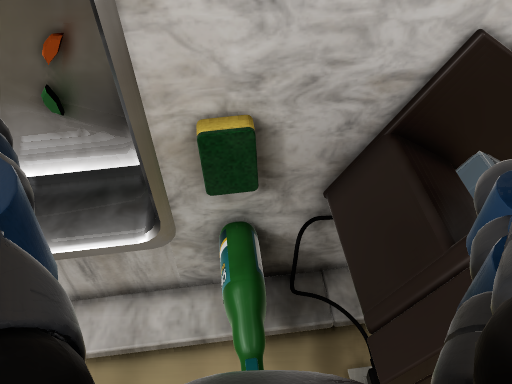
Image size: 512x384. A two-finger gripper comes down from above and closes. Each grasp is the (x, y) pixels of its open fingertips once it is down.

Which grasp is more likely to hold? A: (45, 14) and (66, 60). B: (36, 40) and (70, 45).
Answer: B

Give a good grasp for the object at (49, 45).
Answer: [[37, 35], [67, 52]]

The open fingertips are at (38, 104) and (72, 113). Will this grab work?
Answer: Yes

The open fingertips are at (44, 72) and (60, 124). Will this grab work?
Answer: Yes

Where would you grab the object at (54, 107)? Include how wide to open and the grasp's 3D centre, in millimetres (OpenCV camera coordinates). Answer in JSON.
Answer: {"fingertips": [[39, 101], [66, 98]], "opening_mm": 40, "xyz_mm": [-306, -139, 676]}

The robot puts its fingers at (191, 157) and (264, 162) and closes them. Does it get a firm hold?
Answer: Yes

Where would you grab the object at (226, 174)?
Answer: [[191, 155], [264, 147]]

